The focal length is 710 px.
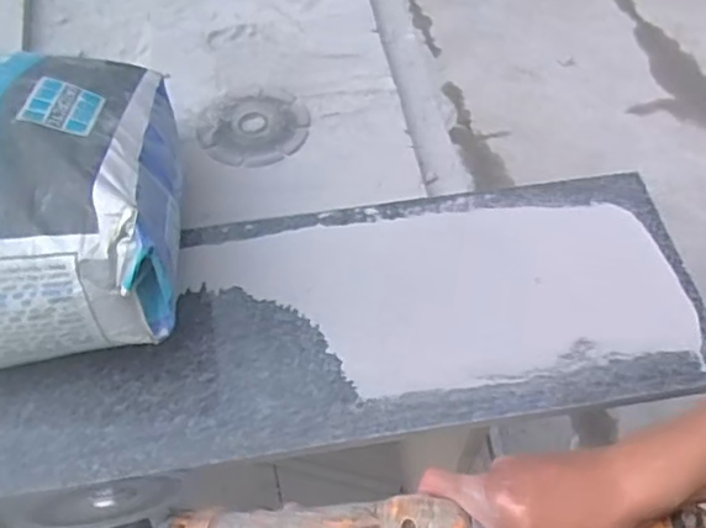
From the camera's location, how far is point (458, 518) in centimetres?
39.8

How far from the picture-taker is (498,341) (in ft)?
1.760

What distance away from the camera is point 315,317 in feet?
1.790

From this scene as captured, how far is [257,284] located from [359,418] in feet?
0.452

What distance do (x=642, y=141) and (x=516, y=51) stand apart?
0.415 metres

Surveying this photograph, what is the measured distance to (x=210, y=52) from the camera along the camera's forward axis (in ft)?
2.417

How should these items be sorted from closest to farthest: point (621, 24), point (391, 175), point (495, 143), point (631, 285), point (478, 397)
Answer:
1. point (478, 397)
2. point (631, 285)
3. point (391, 175)
4. point (495, 143)
5. point (621, 24)

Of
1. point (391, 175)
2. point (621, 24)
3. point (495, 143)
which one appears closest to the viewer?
point (391, 175)

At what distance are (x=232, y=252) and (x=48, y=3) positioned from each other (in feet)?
1.494

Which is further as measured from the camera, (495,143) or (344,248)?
(495,143)

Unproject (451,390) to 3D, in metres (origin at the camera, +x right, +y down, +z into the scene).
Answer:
(0.071, 0.091, 0.513)

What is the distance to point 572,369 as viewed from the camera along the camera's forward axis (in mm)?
520

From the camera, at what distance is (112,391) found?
51.2 cm

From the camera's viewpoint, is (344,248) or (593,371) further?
(344,248)

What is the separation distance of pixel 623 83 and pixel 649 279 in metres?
1.319

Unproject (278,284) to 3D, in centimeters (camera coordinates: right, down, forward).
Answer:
(-5.9, 1.6, 56.0)

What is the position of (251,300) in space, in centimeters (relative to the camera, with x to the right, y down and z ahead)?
(-8.0, 2.8, 55.5)

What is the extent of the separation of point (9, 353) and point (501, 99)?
4.862ft

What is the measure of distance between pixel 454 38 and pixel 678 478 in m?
1.673

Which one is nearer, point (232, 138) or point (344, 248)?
point (344, 248)

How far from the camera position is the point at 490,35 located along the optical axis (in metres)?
1.894

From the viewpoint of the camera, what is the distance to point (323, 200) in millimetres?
645

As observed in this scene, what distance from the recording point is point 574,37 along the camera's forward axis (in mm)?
1845
